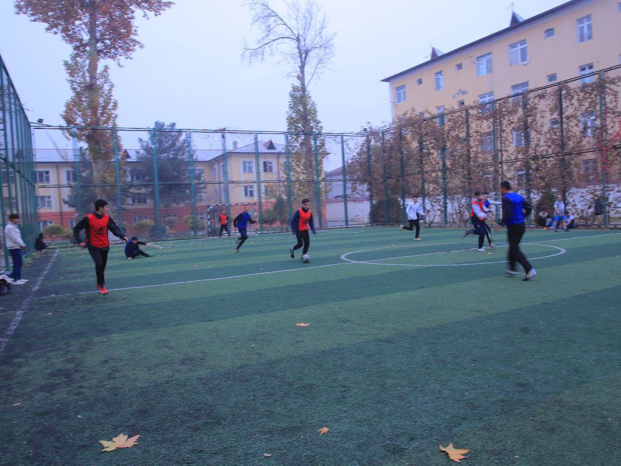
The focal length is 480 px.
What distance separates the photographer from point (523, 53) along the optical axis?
37076 millimetres

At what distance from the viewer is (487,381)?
427 centimetres

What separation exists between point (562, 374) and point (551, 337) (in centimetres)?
118

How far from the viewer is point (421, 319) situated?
6.55 metres

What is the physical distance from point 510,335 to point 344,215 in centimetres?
2782

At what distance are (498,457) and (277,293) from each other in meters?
6.35

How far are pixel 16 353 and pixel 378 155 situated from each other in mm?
28633

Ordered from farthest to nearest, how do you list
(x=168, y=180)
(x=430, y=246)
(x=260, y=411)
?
(x=168, y=180), (x=430, y=246), (x=260, y=411)

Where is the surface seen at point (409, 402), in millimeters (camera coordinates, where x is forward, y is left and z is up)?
(3920, -815, -1400)

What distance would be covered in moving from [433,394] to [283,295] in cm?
506

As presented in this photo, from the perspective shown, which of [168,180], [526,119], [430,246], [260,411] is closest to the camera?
[260,411]

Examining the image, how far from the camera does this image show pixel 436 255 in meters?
13.8

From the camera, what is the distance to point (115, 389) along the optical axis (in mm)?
4605

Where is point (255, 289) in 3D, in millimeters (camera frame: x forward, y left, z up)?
(9759, 1123, -1146)

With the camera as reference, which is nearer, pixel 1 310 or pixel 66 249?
pixel 1 310

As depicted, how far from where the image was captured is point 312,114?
36035 mm

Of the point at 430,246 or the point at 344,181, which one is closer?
the point at 430,246

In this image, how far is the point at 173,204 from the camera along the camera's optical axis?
28.5 metres

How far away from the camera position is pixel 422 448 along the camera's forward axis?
126 inches

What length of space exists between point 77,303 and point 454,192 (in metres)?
22.5

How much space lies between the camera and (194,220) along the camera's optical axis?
29227 millimetres

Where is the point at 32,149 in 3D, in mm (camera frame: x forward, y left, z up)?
(26342, 15146, 4556)

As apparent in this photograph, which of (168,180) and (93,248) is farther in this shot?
(168,180)
